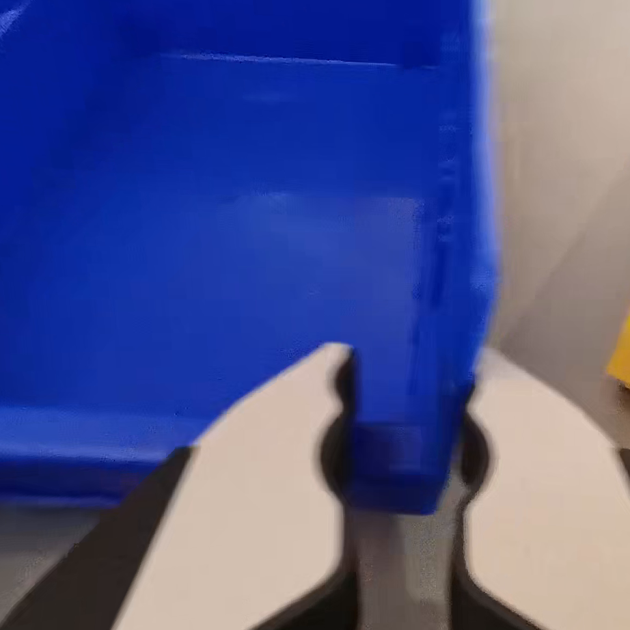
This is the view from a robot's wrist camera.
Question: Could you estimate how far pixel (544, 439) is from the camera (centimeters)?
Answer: about 8.7 cm

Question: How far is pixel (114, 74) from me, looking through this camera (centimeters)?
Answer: about 36.0 cm

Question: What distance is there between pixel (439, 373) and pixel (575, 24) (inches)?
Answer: about 13.4 in

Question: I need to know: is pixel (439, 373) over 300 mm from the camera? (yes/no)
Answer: no

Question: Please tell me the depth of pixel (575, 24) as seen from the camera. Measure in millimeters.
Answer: about 364 mm

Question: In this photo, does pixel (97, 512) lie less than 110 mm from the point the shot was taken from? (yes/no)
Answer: no

